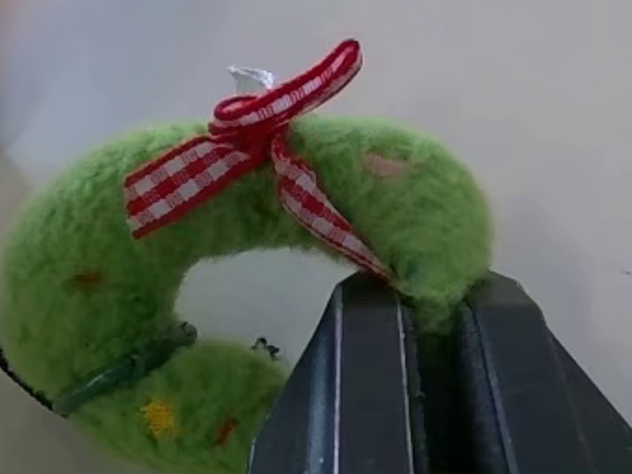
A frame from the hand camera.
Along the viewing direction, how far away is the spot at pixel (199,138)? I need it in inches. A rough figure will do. The camera is 4 in from the spot at pixel (199,138).
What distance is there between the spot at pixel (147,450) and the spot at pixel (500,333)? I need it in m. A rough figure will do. Looks like 0.05 m.
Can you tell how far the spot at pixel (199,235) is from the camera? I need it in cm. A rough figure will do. It's about 10 cm away.
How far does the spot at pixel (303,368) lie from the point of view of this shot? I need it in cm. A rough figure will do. Roughly 8 cm from the viewpoint.
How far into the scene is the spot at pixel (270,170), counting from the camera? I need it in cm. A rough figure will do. The spot at pixel (270,170) sits about 9 cm away.
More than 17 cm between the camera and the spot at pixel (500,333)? no
